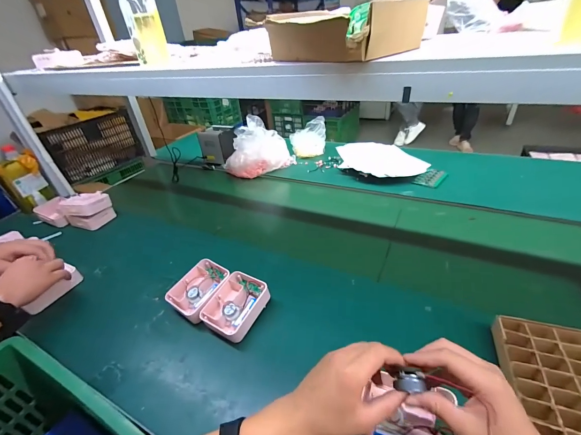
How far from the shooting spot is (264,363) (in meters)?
0.532

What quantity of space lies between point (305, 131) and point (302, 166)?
17.7 centimetres

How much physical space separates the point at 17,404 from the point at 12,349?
0.415 ft

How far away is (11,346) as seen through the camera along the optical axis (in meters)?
0.530

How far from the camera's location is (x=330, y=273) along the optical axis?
68.0 cm

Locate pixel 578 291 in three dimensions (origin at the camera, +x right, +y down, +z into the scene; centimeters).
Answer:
(61.0, 15.6, 59.4)

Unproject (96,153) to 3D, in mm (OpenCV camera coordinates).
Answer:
(-1530, -506, 2221)

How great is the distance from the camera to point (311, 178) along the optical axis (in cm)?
112.5

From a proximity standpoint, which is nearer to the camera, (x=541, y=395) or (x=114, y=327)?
(x=541, y=395)

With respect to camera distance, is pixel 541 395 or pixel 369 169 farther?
pixel 369 169

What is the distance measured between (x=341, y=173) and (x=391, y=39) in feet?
2.248

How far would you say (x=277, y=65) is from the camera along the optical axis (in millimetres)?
537

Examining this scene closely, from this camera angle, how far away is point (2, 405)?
0.535 meters

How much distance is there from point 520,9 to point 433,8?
0.160m

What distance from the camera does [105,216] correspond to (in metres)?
0.959

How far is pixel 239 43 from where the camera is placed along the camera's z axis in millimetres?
817

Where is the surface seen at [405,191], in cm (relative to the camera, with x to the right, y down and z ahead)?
(39.1, -8.8, 95.4)

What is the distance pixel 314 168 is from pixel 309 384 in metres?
0.929

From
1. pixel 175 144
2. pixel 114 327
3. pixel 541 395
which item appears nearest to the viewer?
pixel 541 395

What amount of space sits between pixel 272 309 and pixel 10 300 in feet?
1.715

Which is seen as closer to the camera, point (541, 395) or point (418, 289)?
point (541, 395)

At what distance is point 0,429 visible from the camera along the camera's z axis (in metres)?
0.541

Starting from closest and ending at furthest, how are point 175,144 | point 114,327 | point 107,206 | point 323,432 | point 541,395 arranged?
point 323,432 → point 541,395 → point 114,327 → point 107,206 → point 175,144
